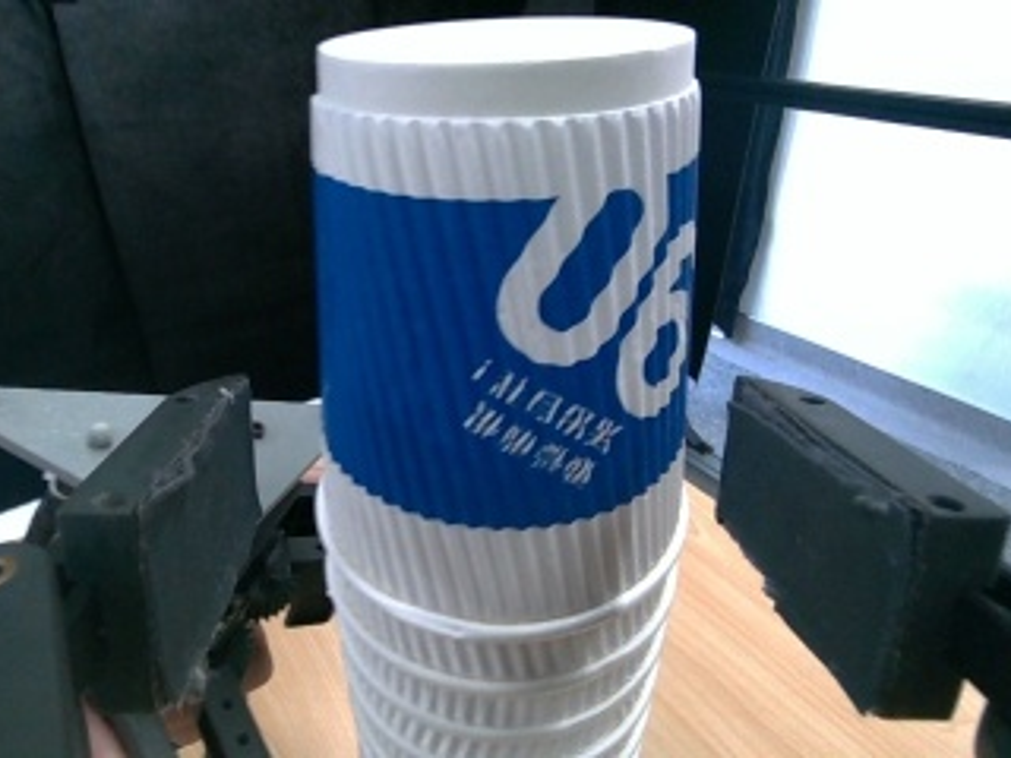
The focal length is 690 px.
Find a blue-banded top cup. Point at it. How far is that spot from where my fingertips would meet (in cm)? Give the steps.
Where the fingertips would meet: at (482, 431), depth ≈ 11.2 cm
Blue-banded top cup: at (503, 333), depth ≈ 9.6 cm
Forward = object depth - fingertip depth = 9.6 - 11.2 = -1.6 cm
Right of the fingertips ≈ 0.2 cm
Down from the fingertips ≈ -1.5 cm
Distance = sqrt(forward^2 + right^2 + down^2) = sqrt((-1.6)^2 + 0.2^2 + (-1.5)^2) = 2.2 cm
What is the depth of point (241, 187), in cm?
124.6
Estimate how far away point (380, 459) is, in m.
0.111
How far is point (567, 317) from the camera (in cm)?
9.5
